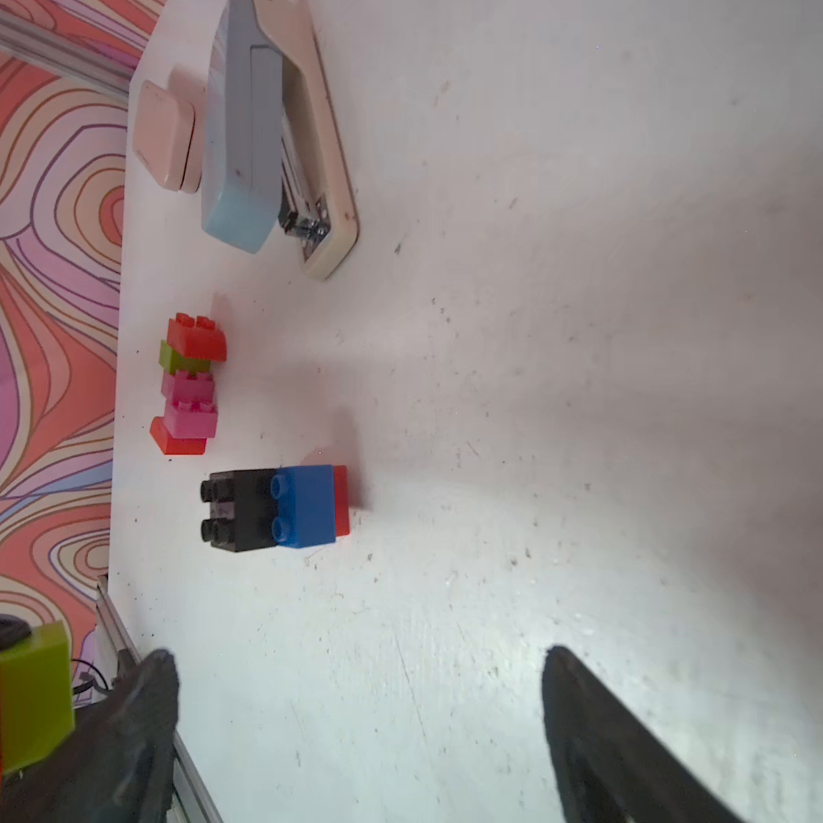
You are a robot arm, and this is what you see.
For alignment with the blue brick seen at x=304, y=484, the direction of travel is left.
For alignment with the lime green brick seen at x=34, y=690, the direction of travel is left.
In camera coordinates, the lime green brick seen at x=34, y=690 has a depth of 14.2 centimeters.
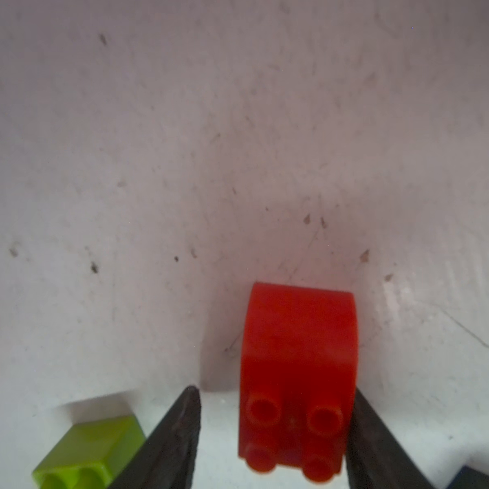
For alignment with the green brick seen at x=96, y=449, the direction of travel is left.
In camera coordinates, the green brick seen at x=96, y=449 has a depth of 10.2 centimeters.
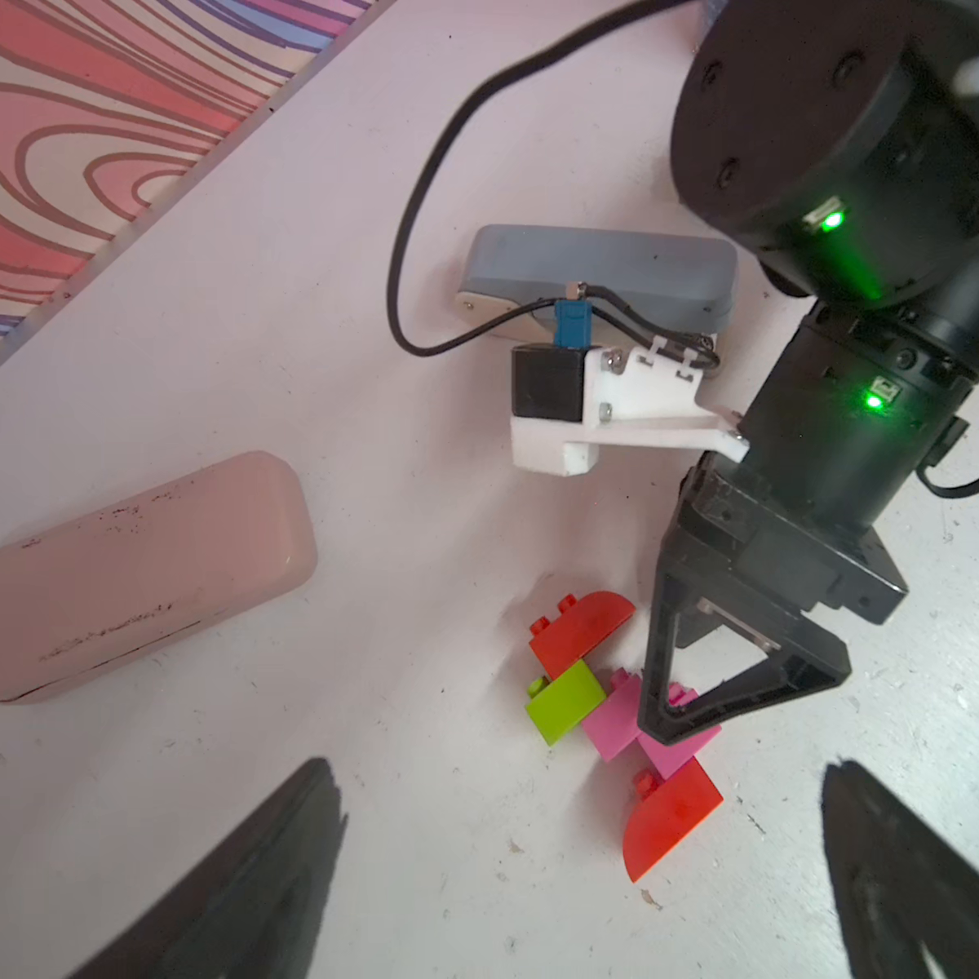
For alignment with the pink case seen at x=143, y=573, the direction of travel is left.
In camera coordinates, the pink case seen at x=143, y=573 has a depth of 26.1 centimeters.
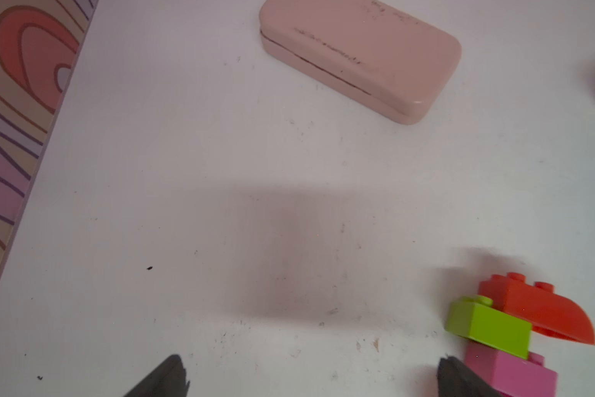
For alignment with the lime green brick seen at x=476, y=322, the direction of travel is right.
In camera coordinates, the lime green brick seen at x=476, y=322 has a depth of 14.7 centimeters.
